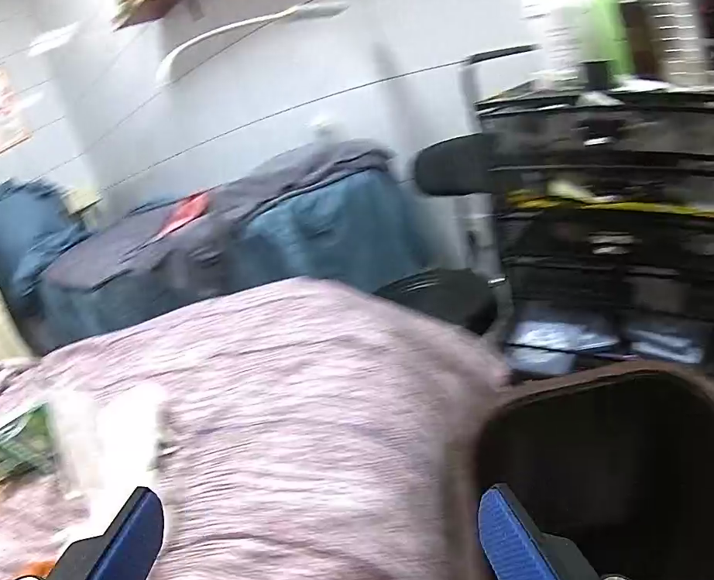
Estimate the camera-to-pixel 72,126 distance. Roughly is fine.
2578 mm
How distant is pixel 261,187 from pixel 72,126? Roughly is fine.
2420 mm
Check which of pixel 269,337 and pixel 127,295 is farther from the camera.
Pixel 127,295
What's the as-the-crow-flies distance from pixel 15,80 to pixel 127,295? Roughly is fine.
2437 mm
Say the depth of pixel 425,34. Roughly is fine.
1062 mm
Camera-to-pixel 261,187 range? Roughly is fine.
1002 mm
